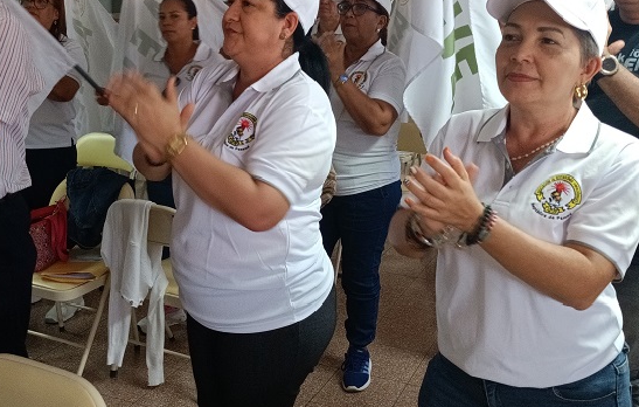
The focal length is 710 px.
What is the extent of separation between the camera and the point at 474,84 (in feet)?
8.43

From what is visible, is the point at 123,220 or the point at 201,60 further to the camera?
the point at 201,60

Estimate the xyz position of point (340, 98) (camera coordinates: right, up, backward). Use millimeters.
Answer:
(81, 404, -2706)

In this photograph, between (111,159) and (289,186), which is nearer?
(289,186)

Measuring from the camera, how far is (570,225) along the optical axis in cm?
125

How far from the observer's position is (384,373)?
10.2 feet

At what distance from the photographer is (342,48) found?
269 cm

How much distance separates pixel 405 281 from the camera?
13.9 feet

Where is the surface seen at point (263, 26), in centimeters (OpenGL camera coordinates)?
(-13, 40, -157)

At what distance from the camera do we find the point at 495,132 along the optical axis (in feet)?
4.45

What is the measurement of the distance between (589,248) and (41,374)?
1.03 m

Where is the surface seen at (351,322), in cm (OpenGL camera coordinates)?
(13, -50, -301)

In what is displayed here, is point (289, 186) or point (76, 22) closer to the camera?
point (289, 186)

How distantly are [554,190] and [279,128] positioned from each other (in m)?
0.56

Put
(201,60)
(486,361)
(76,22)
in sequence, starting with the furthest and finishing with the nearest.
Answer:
(76,22) > (201,60) > (486,361)

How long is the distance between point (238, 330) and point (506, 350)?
61cm

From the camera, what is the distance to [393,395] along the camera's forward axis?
292cm

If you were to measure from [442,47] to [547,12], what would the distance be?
123 centimetres

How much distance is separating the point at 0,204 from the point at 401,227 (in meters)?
1.05

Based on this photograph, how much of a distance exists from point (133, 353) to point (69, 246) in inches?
22.3

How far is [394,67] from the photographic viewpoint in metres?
2.81

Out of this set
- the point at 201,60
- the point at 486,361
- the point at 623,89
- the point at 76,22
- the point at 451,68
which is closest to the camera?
the point at 486,361

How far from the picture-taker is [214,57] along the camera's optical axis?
314 centimetres
